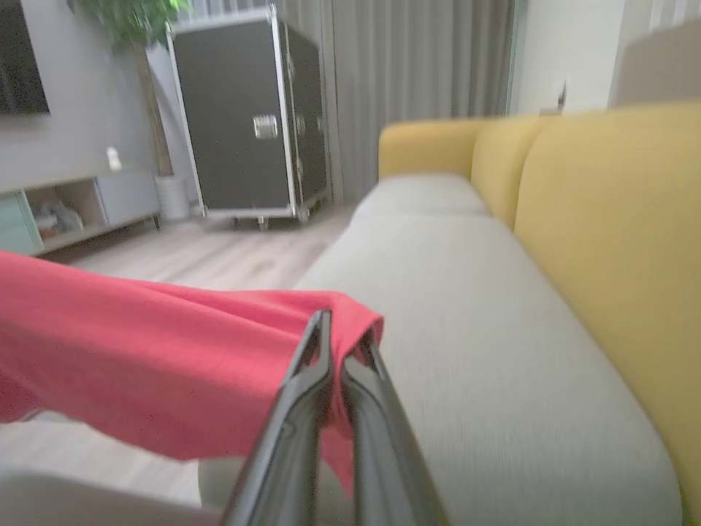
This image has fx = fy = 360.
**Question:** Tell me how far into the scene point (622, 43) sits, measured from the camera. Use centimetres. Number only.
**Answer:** 125.6

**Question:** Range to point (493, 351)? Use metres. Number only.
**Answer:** 0.508

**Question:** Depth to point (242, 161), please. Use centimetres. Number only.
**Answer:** 241.7

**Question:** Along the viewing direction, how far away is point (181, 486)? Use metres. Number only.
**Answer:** 0.690

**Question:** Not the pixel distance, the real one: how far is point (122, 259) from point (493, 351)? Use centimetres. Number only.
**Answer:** 230.0

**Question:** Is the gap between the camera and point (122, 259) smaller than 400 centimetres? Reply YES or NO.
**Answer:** YES

